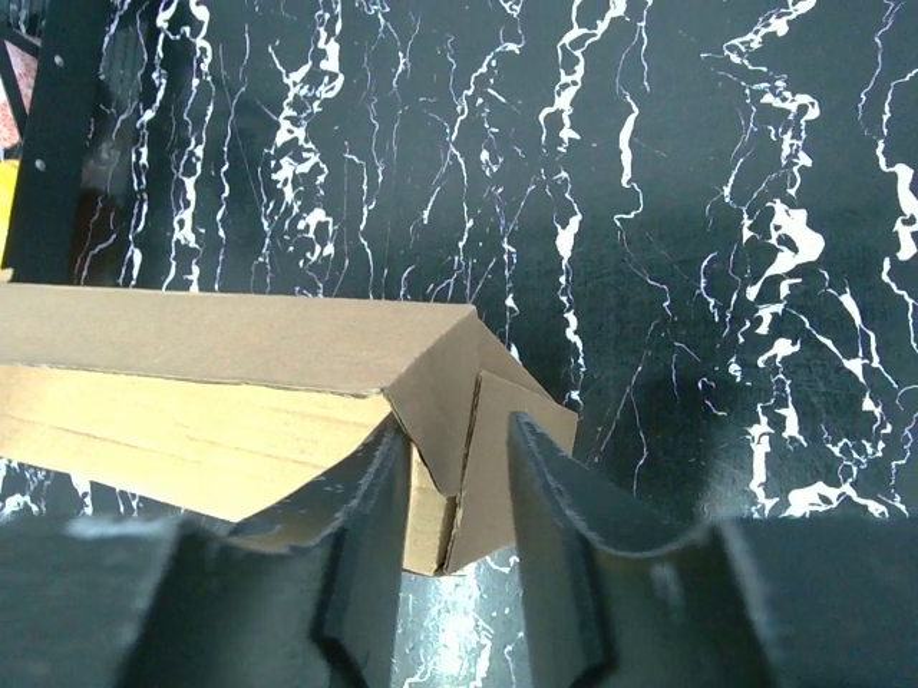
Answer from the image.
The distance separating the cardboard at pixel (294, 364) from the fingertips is 1.8 inches.
